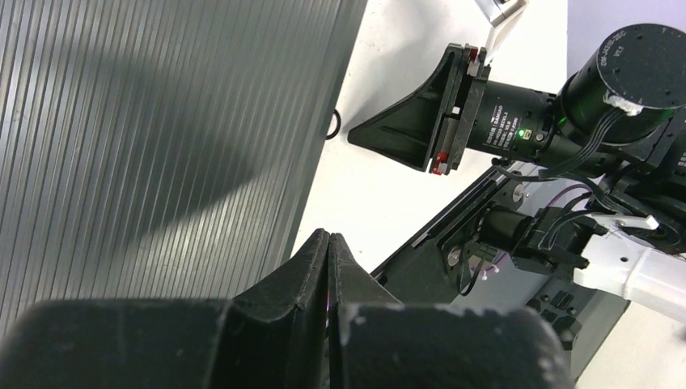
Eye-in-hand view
Quick one: depth of the surface at column 252, row 87? Use a full sentence. Relative to the camera, the surface at column 252, row 87 sits at a depth of 18 cm.
Range to the surface at column 392, row 354? Use a full sentence. The surface at column 392, row 354 sits 3 cm from the camera.
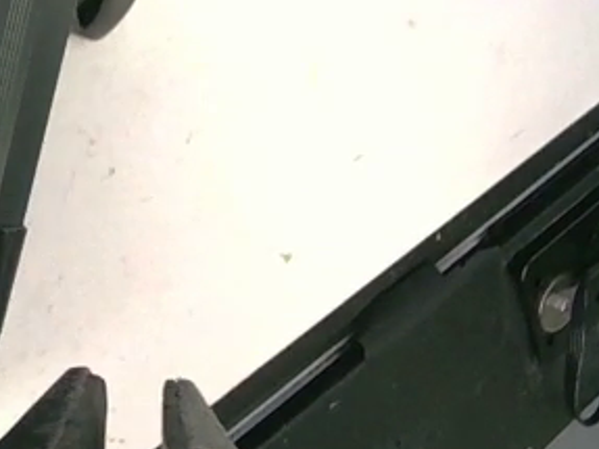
Quick one: depth of the surface at column 577, row 308? Use a full sentence. Relative to the camera, the surface at column 577, row 308 sits at a depth of 50 cm.
Range to the surface at column 441, row 49? Use a full sentence. The surface at column 441, row 49 sits 40 cm from the camera.
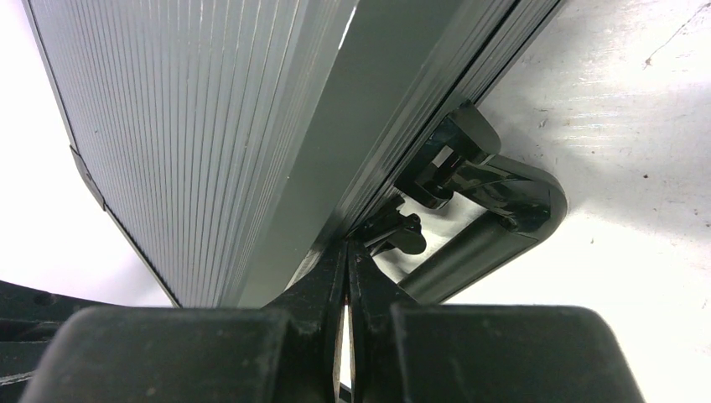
Quick one: depth of the surface at column 613, row 252? Use a full sentence. Relative to the camera, the surface at column 613, row 252 sits at a depth of 14 cm.
Range to the surface at column 69, row 92? Use a full sentence. The surface at column 69, row 92 sits 21 cm from the camera.
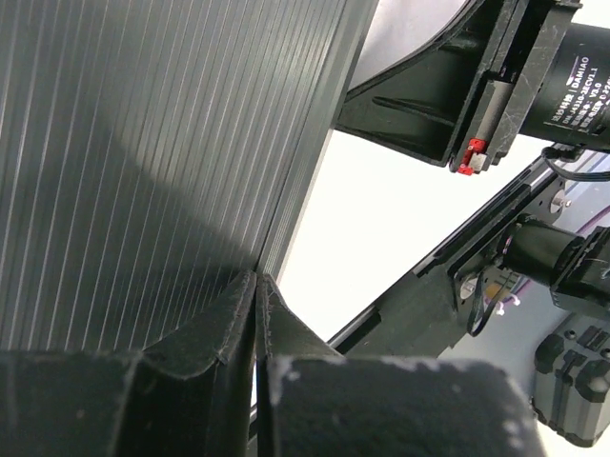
Quick one: depth of the surface at column 504, row 137? Use a full sentence. Relative to the camera, the surface at column 504, row 137 sits at a depth of 21 cm.
Range to the surface at column 195, row 245? Use a full sentence. The surface at column 195, row 245 sits 13 cm from the camera.
